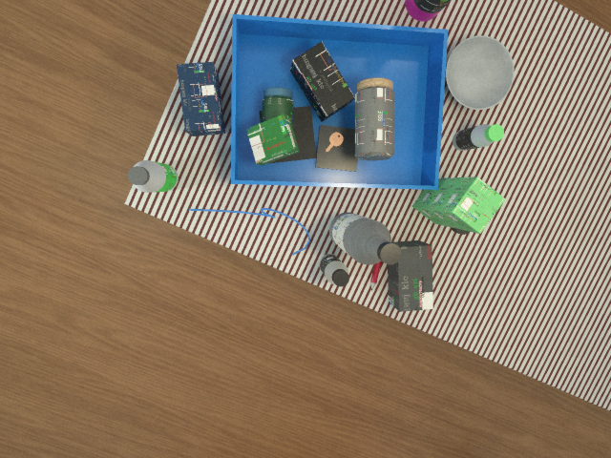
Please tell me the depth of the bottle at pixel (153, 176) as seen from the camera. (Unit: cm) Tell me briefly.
66.2 cm, roughly.
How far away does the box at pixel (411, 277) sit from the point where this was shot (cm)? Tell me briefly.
80.0 cm from the camera.
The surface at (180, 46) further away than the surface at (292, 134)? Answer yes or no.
yes
